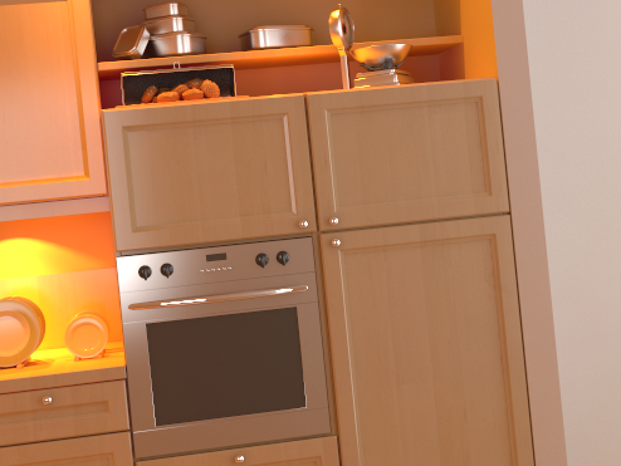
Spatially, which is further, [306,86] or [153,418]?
[306,86]

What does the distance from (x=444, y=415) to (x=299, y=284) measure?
597 mm

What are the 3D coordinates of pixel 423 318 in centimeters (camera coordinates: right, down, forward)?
(34, 26, 338)

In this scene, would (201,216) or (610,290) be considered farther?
(610,290)

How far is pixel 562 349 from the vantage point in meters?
4.08

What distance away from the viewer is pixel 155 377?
3241 millimetres

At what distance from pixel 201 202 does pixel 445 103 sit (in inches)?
31.4

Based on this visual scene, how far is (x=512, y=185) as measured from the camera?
11.2 ft

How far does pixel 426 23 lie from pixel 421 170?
82 cm

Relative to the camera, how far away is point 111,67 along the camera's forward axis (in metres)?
3.49

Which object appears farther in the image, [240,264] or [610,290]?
[610,290]

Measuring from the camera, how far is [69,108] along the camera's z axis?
11.3 feet

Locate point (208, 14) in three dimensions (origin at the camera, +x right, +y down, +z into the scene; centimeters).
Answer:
(-36, -76, 383)

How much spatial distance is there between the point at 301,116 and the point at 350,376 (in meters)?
0.79

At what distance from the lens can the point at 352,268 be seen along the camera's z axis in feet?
10.9

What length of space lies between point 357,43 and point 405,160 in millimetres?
496

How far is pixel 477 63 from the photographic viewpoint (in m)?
3.57

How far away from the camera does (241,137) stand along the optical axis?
327 cm

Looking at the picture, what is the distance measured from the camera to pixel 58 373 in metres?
3.19

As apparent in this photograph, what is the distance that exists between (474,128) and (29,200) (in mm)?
1383

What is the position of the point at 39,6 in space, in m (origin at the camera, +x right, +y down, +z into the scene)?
(-0.84, -0.70, 3.42)
